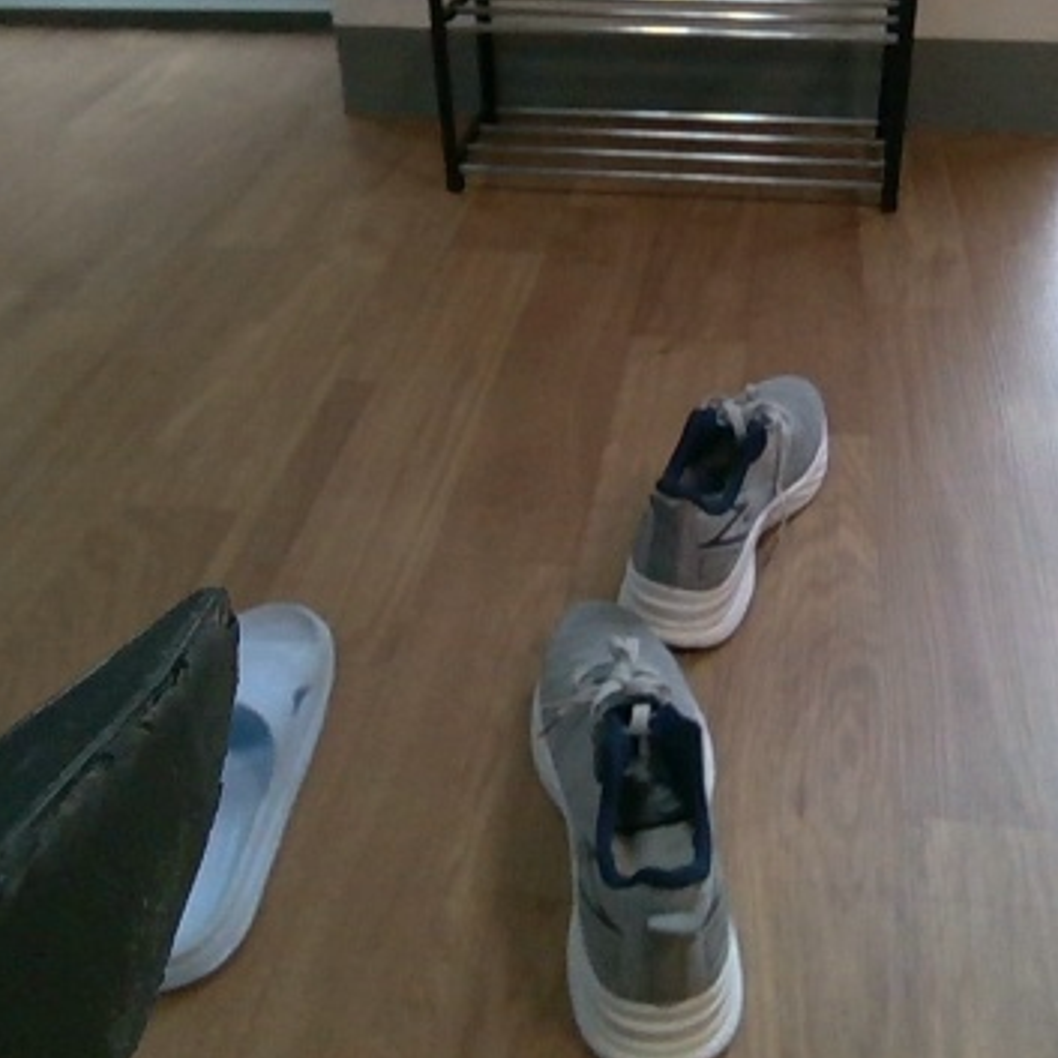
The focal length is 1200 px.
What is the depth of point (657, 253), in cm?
122.7
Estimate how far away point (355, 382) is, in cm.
103.0
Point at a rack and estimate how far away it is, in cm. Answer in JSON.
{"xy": [744, 148], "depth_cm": 145.1}
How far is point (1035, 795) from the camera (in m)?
0.674
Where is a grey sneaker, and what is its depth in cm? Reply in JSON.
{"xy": [618, 732], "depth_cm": 53.2}
